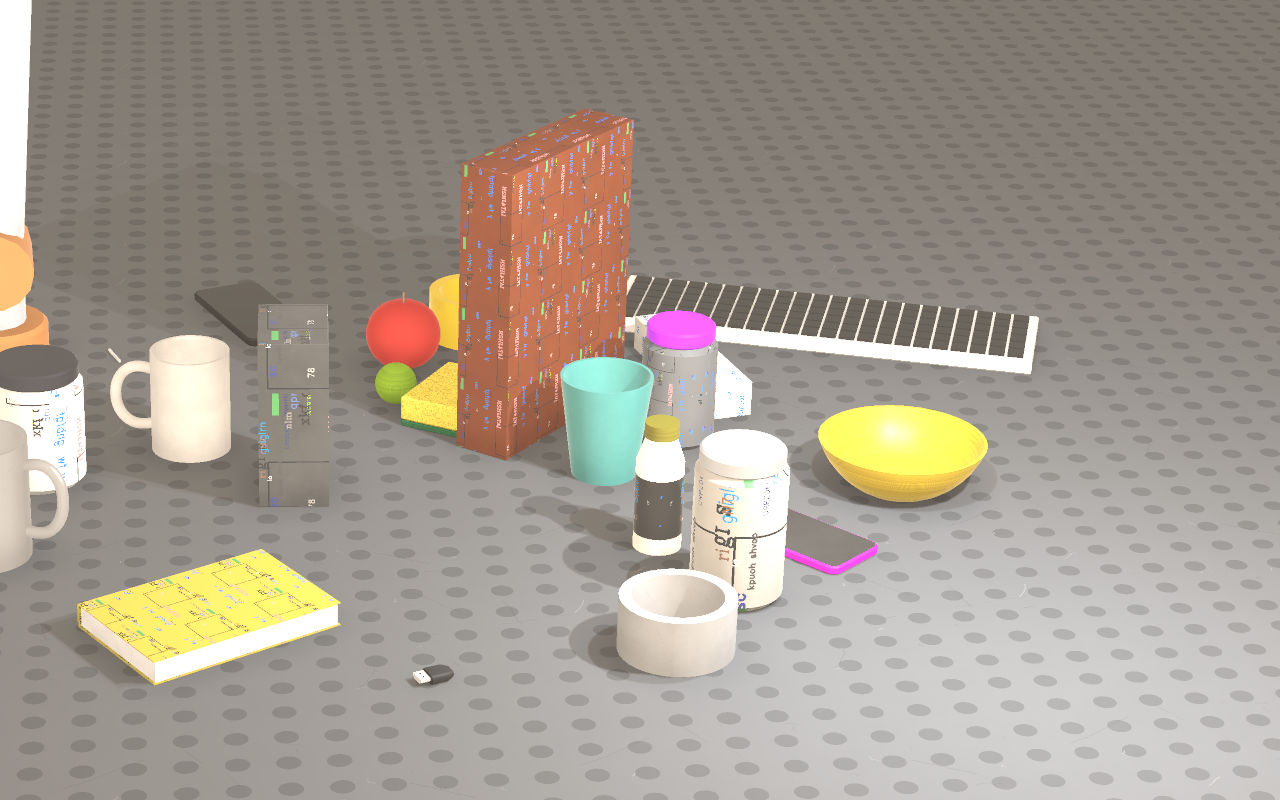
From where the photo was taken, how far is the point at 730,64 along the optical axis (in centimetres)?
387.4

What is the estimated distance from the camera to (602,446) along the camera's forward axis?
2.64m

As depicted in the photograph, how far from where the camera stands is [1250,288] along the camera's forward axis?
3.19m

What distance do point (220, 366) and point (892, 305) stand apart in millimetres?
762

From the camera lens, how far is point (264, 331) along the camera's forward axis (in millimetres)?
2553

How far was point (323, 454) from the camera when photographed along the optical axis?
8.444ft

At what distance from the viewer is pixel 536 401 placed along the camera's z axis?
2.72 meters

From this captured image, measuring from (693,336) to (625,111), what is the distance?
103.1cm

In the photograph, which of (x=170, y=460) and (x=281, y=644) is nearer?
(x=281, y=644)

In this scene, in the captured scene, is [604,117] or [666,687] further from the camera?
[604,117]

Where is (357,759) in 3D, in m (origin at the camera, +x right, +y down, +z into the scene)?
(-0.212, 0.270, 2.198)

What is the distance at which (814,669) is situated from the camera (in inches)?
92.73

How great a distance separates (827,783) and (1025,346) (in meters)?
0.88

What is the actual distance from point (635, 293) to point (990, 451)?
0.47 metres

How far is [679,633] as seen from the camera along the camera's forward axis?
2.32 meters

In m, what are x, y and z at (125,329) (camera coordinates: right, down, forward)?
(-0.519, -0.071, 2.952)

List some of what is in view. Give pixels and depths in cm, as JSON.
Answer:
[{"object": "book", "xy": [208, 616], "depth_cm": 235.3}, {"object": "plug", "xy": [434, 674], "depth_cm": 230.5}]

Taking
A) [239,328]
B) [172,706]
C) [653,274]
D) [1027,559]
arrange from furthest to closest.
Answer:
[653,274]
[239,328]
[1027,559]
[172,706]
